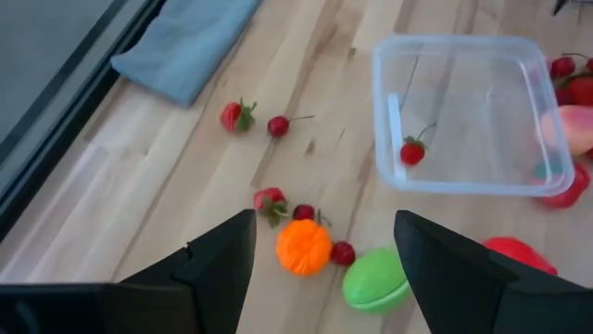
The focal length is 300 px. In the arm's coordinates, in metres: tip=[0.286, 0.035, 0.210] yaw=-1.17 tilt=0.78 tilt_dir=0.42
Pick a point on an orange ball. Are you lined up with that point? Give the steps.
Orange ball: pixel (304, 246)
Going straight down, the gripper lands at: (314, 272)
Gap right in the picture ≈ -0.009 m
Gap up in the picture ≈ 0.022 m
Picture right, in the arm's axes = (cos(yaw), sin(yaw)) = (cos(-1.17), sin(-1.17)) = (0.390, -0.921)
Picture up, in the arm's axes = (-sin(yaw), cos(yaw)) = (0.921, 0.390)
Move = gap right · picture right + gap up · picture up = -0.009 · (0.390, -0.921) + 0.022 · (0.921, 0.390) = (0.017, 0.017) m
New position = tip + move = (0.286, 0.035) + (0.017, 0.017) = (0.303, 0.052) m
Distance to move = √(0.017² + 0.017²) = 0.024 m
Lined up (within 0.02 m)? 0.024 ≥ 0.02, so no
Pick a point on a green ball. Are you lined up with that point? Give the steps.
Green ball: pixel (376, 279)
Going straight down, the gripper lands at: (314, 272)
Gap right in the picture ≈ 0.055 m
Gap up in the picture ≈ -0.007 m
Picture right, in the arm's axes = (cos(yaw), sin(yaw)) = (cos(-1.17), sin(-1.17)) = (0.390, -0.921)
Picture up, in the arm's axes = (-sin(yaw), cos(yaw)) = (0.921, 0.390)
Move = gap right · picture right + gap up · picture up = 0.055 · (0.390, -0.921) + (-0.007) · (0.921, 0.390) = (0.015, -0.053) m
New position = tip + move = (0.286, 0.035) + (0.015, -0.053) = (0.301, -0.018) m
Distance to move = √(0.015² + (-0.053)²) = 0.055 m
Lined up (within 0.02 m)? 0.055 ≥ 0.02, so no
